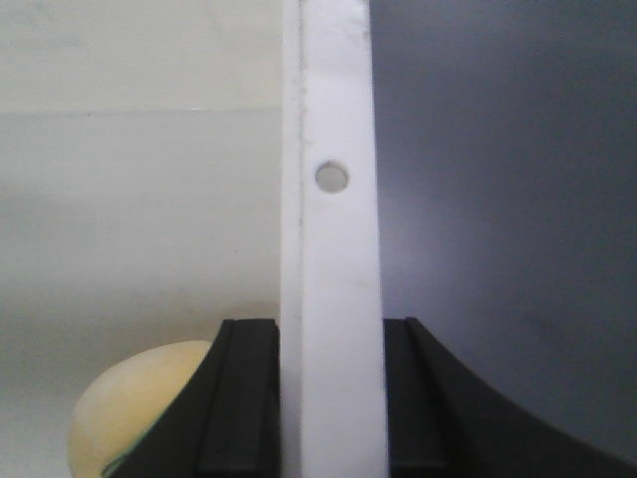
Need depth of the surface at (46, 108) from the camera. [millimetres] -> Approximately 336 mm
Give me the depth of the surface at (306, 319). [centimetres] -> Approximately 9 cm
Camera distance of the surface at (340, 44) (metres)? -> Approximately 0.11 m
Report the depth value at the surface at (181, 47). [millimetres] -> Approximately 267 mm
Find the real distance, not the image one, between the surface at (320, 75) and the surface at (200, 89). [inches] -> Approximately 9 in
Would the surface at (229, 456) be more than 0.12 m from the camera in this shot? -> No
